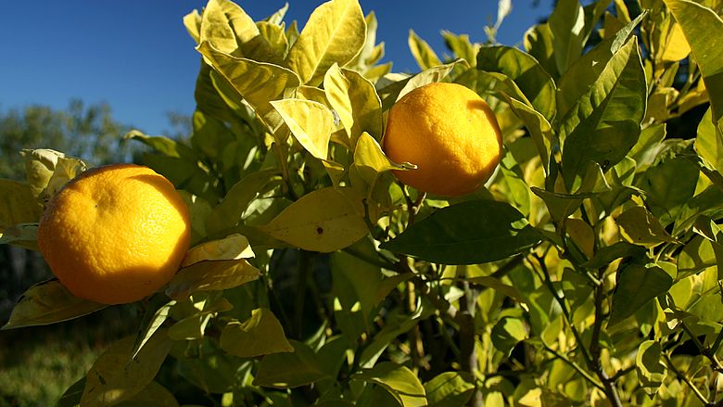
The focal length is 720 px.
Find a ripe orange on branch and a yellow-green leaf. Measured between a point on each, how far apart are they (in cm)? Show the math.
Ripe orange on branch: at (115, 233), depth ≈ 36.7 cm
Yellow-green leaf: at (708, 48), depth ≈ 35.7 cm
Difference in the image plane ≈ 31.3 cm
Depth difference = 36.7 − 35.7 = 1.0 cm
Distance = √(difference in the image plane² + depth difference²) = √(31.3² + 1.0²) = 31.3 cm
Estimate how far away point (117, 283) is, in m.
0.37
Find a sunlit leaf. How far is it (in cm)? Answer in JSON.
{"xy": [466, 234], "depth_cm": 39.4}
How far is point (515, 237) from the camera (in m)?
0.40
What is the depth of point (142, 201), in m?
0.38
